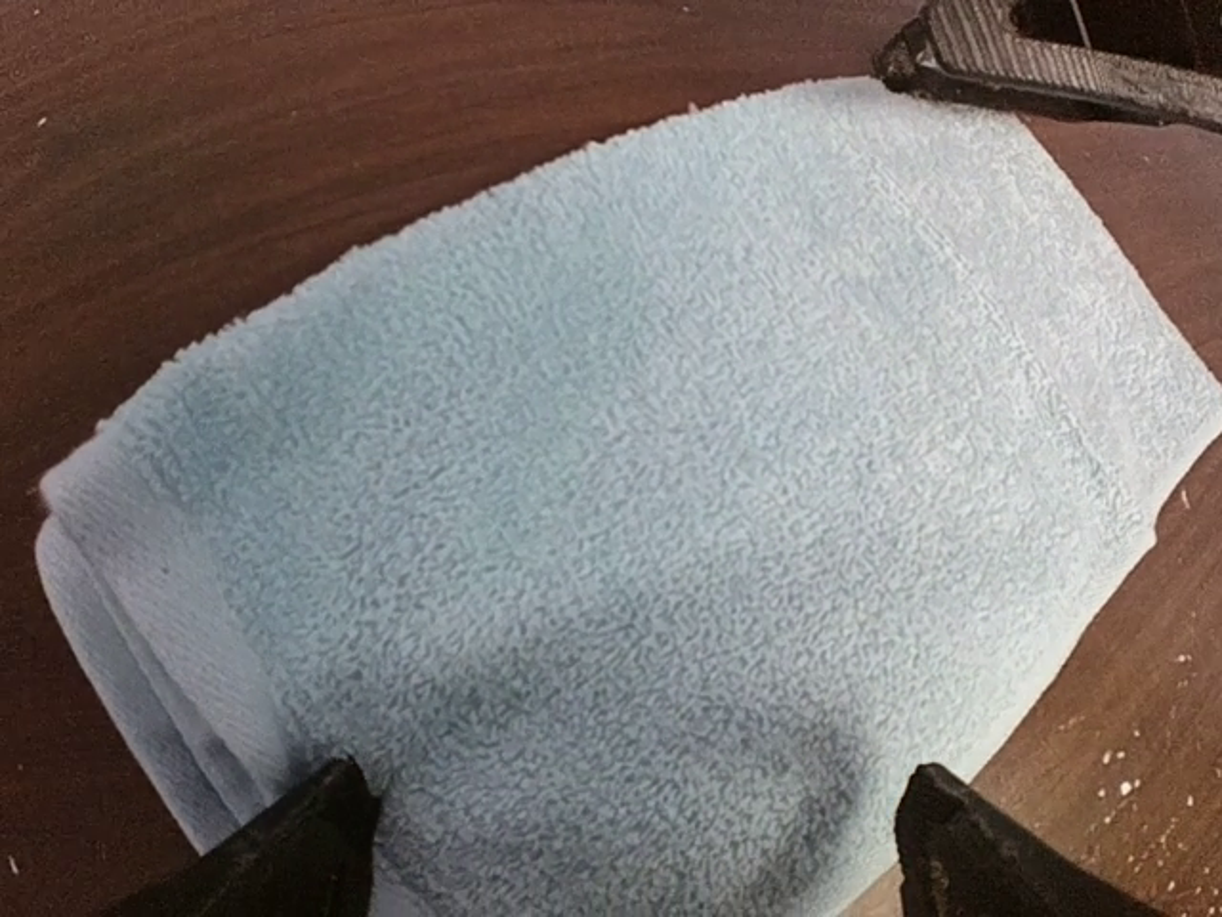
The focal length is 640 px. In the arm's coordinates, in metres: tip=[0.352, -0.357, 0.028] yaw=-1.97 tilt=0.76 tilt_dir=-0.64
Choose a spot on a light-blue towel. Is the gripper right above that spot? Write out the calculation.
Light-blue towel: pixel (684, 491)
Spot straight below the gripper: (628, 806)
Gap right in the picture ≈ 0.009 m
Gap up in the picture ≈ 0.055 m
Picture right, in the arm's axes = (cos(yaw), sin(yaw)) = (cos(-1.97), sin(-1.97)) = (-0.389, -0.921)
Picture up, in the arm's axes = (-sin(yaw), cos(yaw)) = (0.921, -0.389)
Move = gap right * picture right + gap up * picture up = 0.009 * (-0.389, -0.921) + 0.055 * (0.921, -0.389) = (0.047, -0.030) m
New position = tip + move = (0.352, -0.357) + (0.047, -0.030) = (0.399, -0.387) m
Distance to move = sqrt(0.047^2 + (-0.030)^2) = 0.056 m
Lined up (within 0.02 m)? 0.056 >= 0.02, so no
